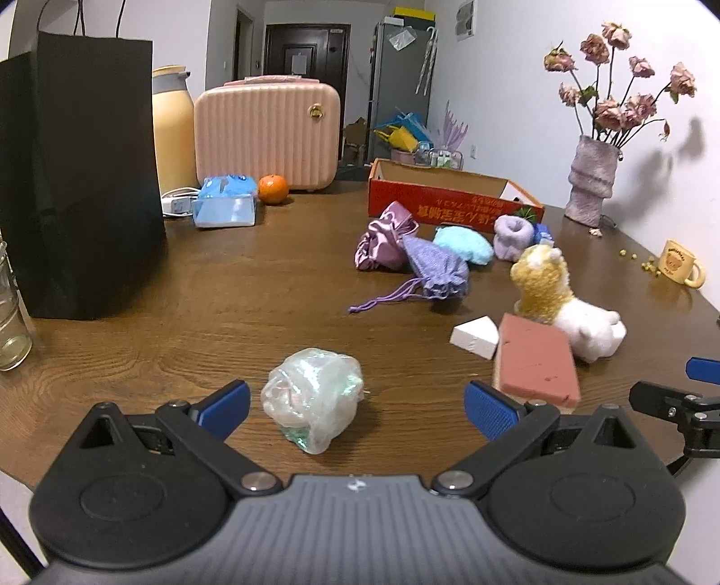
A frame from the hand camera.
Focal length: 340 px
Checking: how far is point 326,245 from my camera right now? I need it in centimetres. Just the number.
47.2

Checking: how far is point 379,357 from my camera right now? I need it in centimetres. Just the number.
29.3

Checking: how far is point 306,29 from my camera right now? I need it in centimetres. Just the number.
352.5

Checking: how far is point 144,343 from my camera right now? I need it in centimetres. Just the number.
27.7

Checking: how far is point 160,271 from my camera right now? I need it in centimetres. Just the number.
38.7

